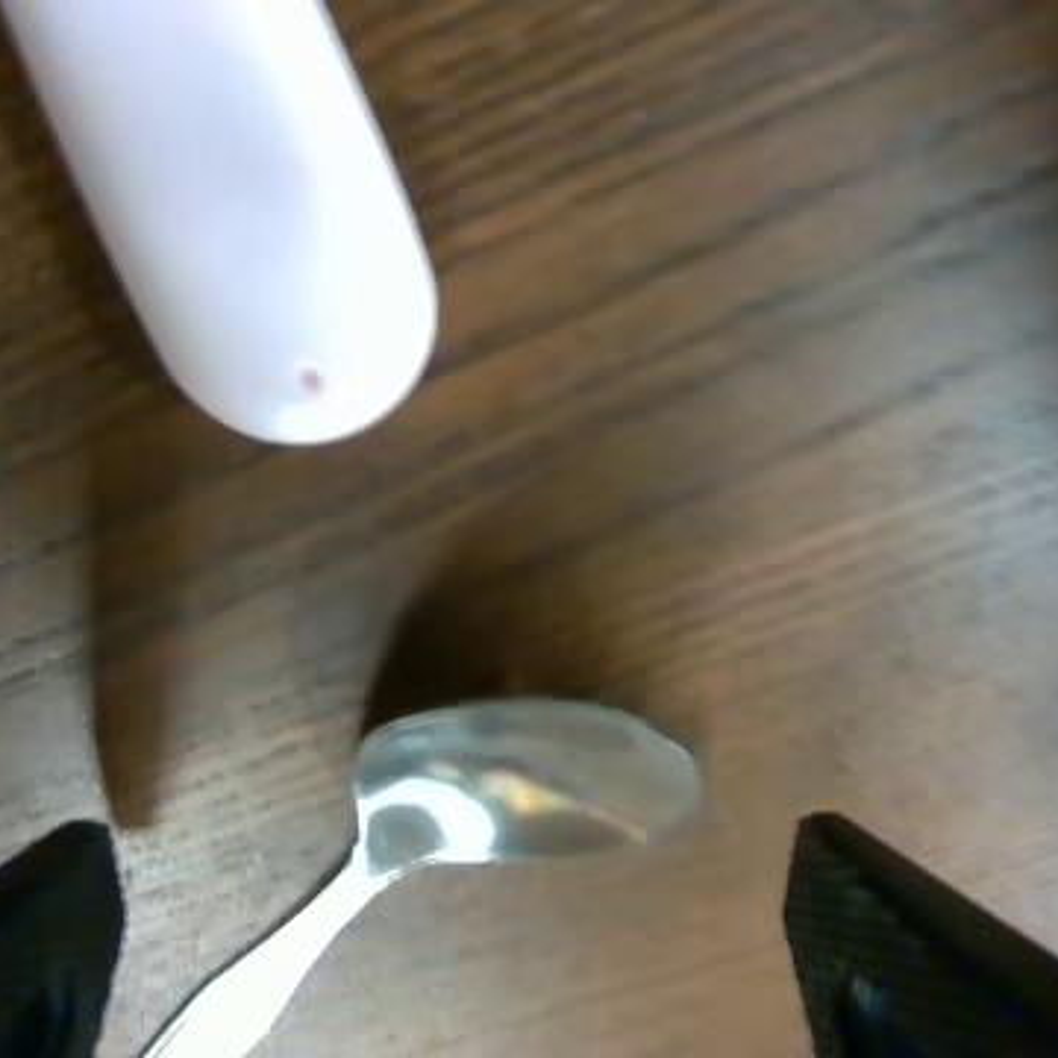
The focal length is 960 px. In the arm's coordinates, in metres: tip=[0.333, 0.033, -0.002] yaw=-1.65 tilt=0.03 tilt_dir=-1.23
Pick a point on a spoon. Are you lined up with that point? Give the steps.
Spoon: pixel (506, 780)
Spot straight below the gripper: (453, 840)
Error right in the image ≈ 0.005 m
Error up in the image ≈ 0.007 m
Image right, in the arm's axes = (cos(yaw), sin(yaw)) = (cos(-1.65), sin(-1.65)) = (-0.079, -0.997)
Image up, in the arm's axes = (-sin(yaw), cos(yaw)) = (0.997, -0.079)
Move = error right × image right + error up × image up = 0.005 × (-0.079, -0.997) + 0.007 × (0.997, -0.079) = (0.007, -0.006) m
Target = tip + move = (0.333, 0.033) + (0.007, -0.006) = (0.340, 0.027) m
Length of the move = √(0.007² + (-0.006)²) = 0.009 m
Lined up (within 0.02 m)? 0.009 < 0.02, so yes
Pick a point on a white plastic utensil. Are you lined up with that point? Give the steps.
White plastic utensil: pixel (201, 89)
Spot straight below the gripper: (453, 840)
Error right in the image ≈ -0.018 m
Error up in the image ≈ 0.071 m
Image right, in the arm's axes = (cos(yaw), sin(yaw)) = (cos(-1.65), sin(-1.65)) = (-0.079, -0.997)
Image up, in the arm's axes = (-sin(yaw), cos(yaw)) = (0.997, -0.079)
Move = error right × image right + error up × image up = -0.018 × (-0.079, -0.997) + 0.071 × (0.997, -0.079) = (0.072, 0.012) m
Target = tip + move = (0.333, 0.033) + (0.072, 0.012) = (0.405, 0.045) m
Length of the move = √(0.072² + 0.012²) = 0.073 m
Lined up (within 0.02 m)? 0.073 ≥ 0.02, so no
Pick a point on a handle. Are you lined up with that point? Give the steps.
Handle: pixel (227, 1003)
Spot straight below the gripper: (453, 840)
Error right in the image ≈ -0.027 m
Error up in the image ≈ -0.028 m
Image right, in the arm's axes = (cos(yaw), sin(yaw)) = (cos(-1.65), sin(-1.65)) = (-0.079, -0.997)
Image up, in the arm's axes = (-sin(yaw), cos(yaw)) = (0.997, -0.079)
Move = error right × image right + error up × image up = -0.027 × (-0.079, -0.997) + (-0.028) × (0.997, -0.079) = (-0.026, 0.029) m
Target = tip + move = (0.333, 0.033) + (-0.026, 0.029) = (0.307, 0.062) m
Length of the move = √((-0.026)² + 0.029²) = 0.039 m
Lined up (within 0.02 m)? 0.039 ≥ 0.02, so no
